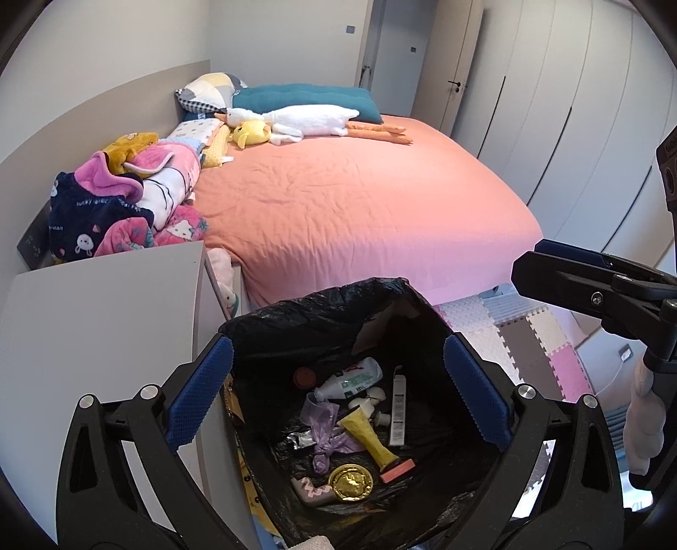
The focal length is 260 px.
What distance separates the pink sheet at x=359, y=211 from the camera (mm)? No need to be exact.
approximately 895 millimetres
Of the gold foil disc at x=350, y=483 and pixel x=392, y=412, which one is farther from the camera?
pixel x=392, y=412
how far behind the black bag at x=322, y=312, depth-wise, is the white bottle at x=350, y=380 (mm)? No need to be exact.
approximately 63 millimetres
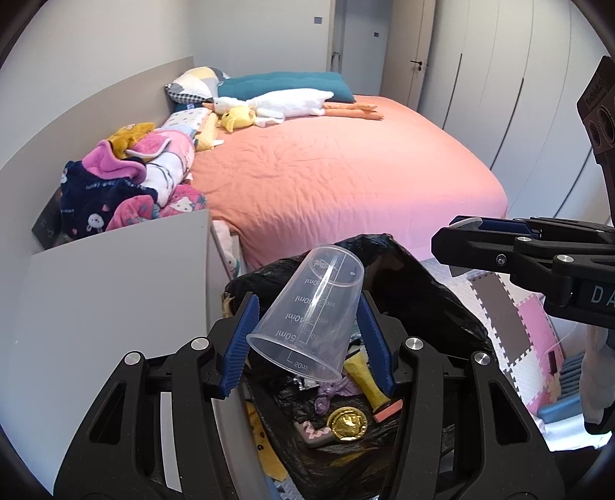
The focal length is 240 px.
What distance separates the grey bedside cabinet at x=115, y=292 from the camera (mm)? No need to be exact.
approximately 227 millimetres
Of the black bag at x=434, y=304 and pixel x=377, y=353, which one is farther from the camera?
the black bag at x=434, y=304
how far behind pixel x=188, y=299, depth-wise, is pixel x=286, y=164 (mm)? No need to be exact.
approximately 714 millimetres
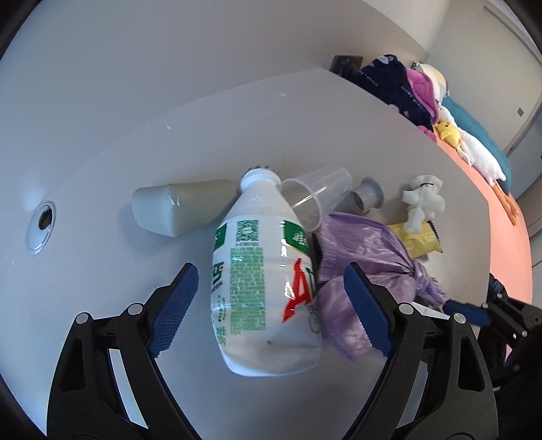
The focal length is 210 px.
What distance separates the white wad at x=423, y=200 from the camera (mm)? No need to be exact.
approximately 170 millimetres
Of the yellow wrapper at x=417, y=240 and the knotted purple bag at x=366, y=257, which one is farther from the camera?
the yellow wrapper
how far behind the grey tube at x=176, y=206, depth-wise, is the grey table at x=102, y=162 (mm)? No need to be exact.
approximately 55 millimetres
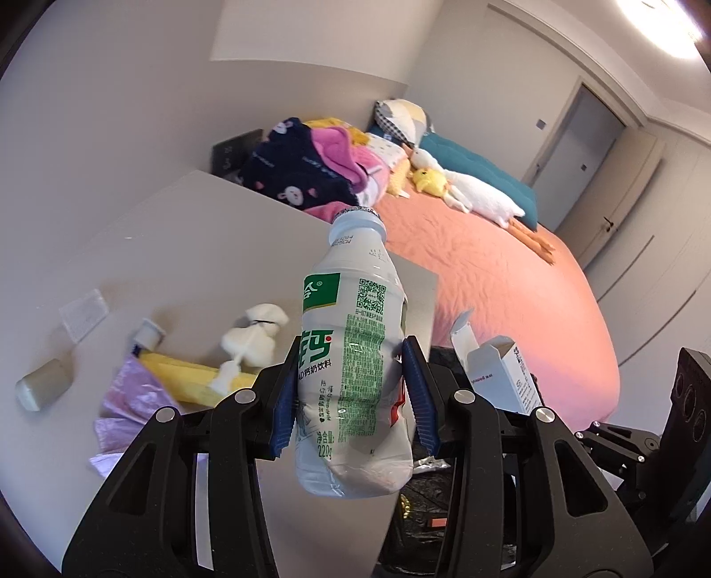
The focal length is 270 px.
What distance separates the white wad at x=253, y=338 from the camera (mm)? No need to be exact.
approximately 232 millimetres
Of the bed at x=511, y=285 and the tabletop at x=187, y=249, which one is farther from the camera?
the bed
